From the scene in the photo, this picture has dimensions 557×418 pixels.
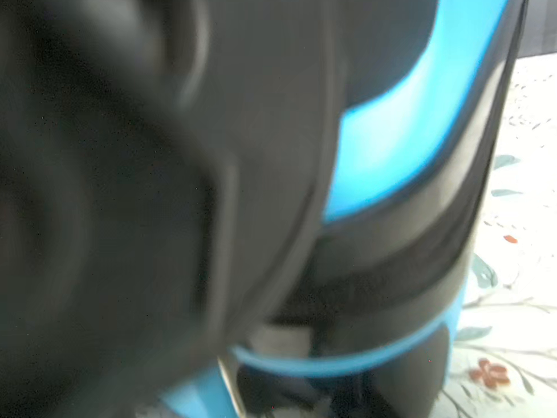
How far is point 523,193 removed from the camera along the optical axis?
0.30 meters

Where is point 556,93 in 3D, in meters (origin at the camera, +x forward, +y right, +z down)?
(0.394, 0.252, -0.100)

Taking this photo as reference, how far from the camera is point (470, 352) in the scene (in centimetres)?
21.2

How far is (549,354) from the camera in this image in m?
0.20

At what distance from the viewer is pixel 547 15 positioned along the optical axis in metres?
0.48

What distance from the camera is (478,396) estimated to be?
19.3 centimetres

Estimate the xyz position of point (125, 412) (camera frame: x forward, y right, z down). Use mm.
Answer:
(43, -18, 23)

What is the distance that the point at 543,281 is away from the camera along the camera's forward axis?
236mm

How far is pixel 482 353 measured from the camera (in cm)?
21.0

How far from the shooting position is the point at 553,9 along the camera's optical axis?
0.48 metres

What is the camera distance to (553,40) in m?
0.49

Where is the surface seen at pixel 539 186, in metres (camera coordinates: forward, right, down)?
(0.299, 0.180, -0.015)
